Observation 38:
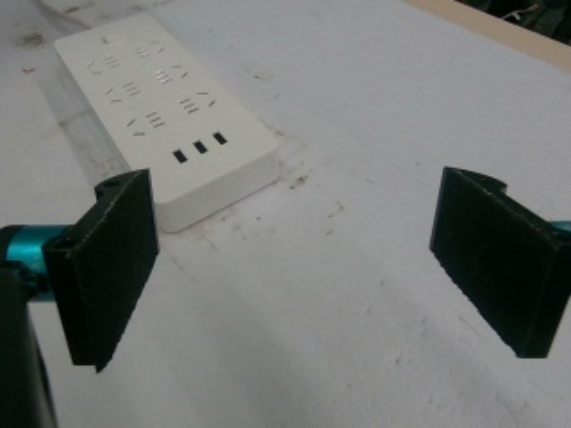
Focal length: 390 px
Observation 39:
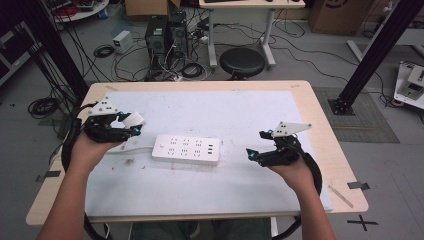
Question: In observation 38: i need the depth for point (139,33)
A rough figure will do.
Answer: about 0.32 metres

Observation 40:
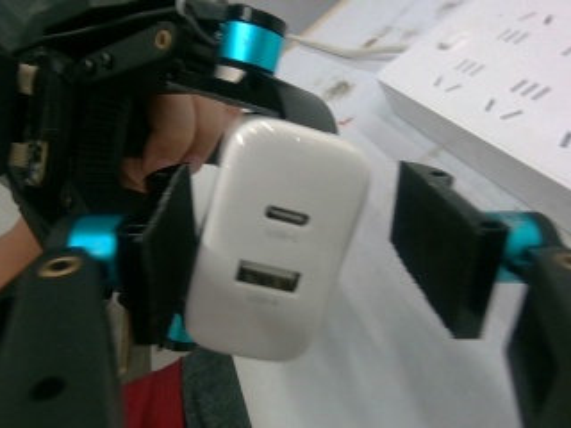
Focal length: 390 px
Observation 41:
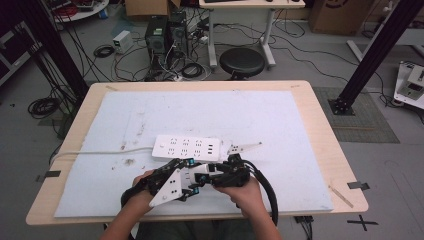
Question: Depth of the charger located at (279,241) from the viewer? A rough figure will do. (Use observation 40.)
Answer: about 0.07 metres

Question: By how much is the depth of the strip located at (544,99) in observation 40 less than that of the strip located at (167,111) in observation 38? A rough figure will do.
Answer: 0.09 metres

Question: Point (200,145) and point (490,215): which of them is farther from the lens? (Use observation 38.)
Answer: point (200,145)

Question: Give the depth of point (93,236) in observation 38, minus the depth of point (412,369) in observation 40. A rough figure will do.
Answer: -0.08 metres

